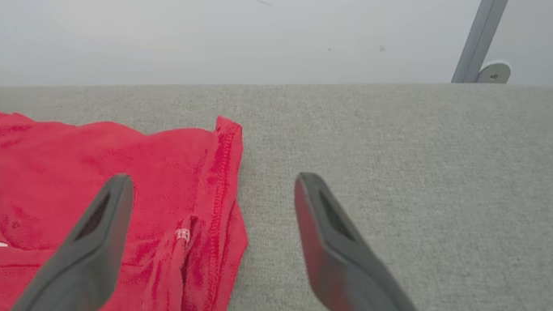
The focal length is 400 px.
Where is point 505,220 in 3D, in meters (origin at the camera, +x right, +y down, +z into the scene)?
(0.141, 0.040, 0.283)

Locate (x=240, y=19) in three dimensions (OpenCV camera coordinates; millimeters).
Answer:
(-46, -174, 501)

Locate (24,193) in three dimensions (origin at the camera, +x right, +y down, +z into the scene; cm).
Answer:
(-17.5, 2.8, 25.8)

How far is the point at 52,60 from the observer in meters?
0.515

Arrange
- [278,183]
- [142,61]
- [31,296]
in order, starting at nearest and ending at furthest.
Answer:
[31,296]
[278,183]
[142,61]

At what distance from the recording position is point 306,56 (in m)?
0.546

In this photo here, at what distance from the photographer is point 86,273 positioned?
74mm

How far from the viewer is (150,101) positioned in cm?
36.0

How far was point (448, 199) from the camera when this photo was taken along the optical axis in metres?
0.291

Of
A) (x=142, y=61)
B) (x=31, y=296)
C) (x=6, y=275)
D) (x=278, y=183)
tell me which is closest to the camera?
(x=31, y=296)

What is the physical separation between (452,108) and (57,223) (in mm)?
329

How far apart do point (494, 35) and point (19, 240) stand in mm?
632

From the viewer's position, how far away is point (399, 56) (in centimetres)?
55.7

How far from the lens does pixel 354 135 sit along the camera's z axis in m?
0.333

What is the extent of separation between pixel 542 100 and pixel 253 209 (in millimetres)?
295

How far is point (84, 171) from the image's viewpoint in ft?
0.900

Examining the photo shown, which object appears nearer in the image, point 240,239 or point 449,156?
point 240,239

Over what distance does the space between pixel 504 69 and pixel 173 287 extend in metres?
0.619

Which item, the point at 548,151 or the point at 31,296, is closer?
the point at 31,296

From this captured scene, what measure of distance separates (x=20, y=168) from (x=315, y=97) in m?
0.255

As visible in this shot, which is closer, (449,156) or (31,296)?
(31,296)

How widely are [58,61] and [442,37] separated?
51.8cm

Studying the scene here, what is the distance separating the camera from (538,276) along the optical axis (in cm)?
25.5
